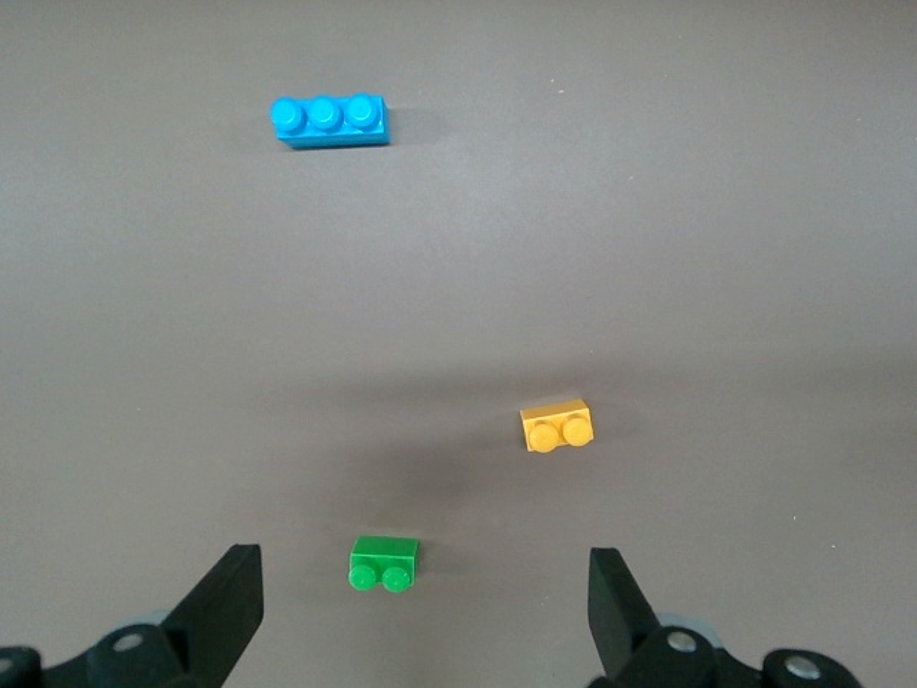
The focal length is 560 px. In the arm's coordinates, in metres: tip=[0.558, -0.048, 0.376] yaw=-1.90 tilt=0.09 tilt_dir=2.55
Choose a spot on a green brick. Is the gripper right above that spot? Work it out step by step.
Green brick: pixel (380, 559)
Where the gripper would land: (462, 343)
Error right in the picture ≈ -0.083 m
Error up in the picture ≈ -0.205 m
Picture right, in the arm's axes = (cos(yaw), sin(yaw)) = (cos(-1.90), sin(-1.90)) = (-0.323, -0.946)
Picture up, in the arm's axes = (-sin(yaw), cos(yaw)) = (0.946, -0.323)
Move = error right · picture right + error up · picture up = -0.083 · (-0.323, -0.946) + (-0.205) · (0.946, -0.323) = (-0.167, 0.145) m
Target = tip + move = (0.558, -0.048) + (-0.167, 0.145) = (0.391, 0.097) m
Length of the move = √((-0.167)² + 0.145²) = 0.221 m
Lined up (within 0.02 m)? 0.221 ≥ 0.02, so no
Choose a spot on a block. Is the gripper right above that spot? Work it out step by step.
Block: pixel (552, 426)
Where the gripper would land: (462, 343)
Error right in the picture ≈ 0.082 m
Error up in the picture ≈ -0.069 m
Picture right, in the arm's axes = (cos(yaw), sin(yaw)) = (cos(-1.90), sin(-1.90)) = (-0.323, -0.946)
Picture up, in the arm's axes = (-sin(yaw), cos(yaw)) = (0.946, -0.323)
Move = error right · picture right + error up · picture up = 0.082 · (-0.323, -0.946) + (-0.069) · (0.946, -0.323) = (-0.092, -0.055) m
Target = tip + move = (0.558, -0.048) + (-0.092, -0.055) = (0.466, -0.103) m
Length of the move = √((-0.092)² + (-0.055)²) = 0.107 m
Lined up (within 0.02 m)? 0.107 ≥ 0.02, so no
